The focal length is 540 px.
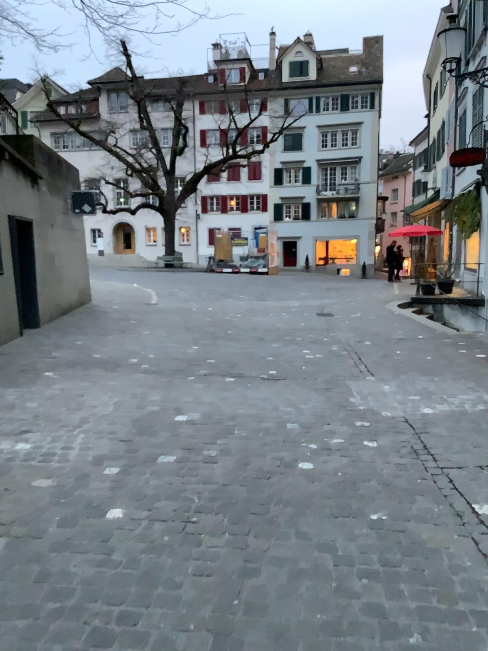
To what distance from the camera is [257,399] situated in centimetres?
485

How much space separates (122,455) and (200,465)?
532 millimetres

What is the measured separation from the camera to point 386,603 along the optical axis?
206 centimetres

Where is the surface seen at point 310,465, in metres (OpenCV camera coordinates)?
(0.42, 0.92, 3.40)

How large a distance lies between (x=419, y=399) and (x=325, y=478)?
2068 mm

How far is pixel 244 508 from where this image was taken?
2.80 m

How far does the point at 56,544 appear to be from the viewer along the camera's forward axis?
7.92 ft

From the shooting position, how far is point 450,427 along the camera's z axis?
418cm

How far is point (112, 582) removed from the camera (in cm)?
215

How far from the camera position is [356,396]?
4988 mm

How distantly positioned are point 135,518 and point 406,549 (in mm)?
1287

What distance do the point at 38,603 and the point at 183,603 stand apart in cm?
54

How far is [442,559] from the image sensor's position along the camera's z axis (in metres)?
2.37

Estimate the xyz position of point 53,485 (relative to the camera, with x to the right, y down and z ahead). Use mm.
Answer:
(-1053, 929, 3012)

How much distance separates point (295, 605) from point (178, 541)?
2.14ft

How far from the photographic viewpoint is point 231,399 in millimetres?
4836

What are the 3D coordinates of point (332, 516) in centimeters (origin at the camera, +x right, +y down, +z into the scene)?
(45, 100, 273)
